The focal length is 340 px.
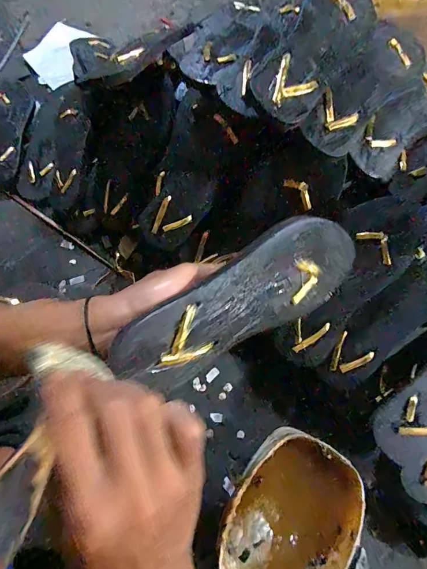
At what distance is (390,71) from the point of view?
414 mm

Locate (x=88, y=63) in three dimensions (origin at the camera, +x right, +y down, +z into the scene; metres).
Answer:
(-0.214, -0.380, 0.586)

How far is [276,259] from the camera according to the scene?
0.287m

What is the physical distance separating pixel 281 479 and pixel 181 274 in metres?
0.318

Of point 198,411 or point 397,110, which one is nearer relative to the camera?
point 397,110

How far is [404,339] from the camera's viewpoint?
42.6 centimetres

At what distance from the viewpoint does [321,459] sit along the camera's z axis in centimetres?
42.7

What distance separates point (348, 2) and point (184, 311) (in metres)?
0.401

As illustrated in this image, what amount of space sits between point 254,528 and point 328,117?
0.480m

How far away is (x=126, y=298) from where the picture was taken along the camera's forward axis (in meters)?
0.260

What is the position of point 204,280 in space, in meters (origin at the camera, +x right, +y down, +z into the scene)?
(-0.007, -0.003, 0.262)

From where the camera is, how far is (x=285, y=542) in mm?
413

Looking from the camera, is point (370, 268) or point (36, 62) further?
point (36, 62)

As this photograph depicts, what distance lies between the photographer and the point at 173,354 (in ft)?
0.837

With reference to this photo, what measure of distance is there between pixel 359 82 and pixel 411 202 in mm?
149

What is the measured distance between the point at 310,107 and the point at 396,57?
16.3 centimetres

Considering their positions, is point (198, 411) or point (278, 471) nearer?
point (278, 471)

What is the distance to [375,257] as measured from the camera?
413 mm

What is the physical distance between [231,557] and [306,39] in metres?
0.586

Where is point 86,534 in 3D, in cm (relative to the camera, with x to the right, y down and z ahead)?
(-5.8, 11.4, 15.6)

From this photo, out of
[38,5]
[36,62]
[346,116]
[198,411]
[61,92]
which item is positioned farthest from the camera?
[38,5]

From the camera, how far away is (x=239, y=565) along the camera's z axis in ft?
1.333

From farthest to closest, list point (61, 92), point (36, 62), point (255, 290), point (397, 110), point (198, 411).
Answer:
point (36, 62) → point (61, 92) → point (198, 411) → point (397, 110) → point (255, 290)
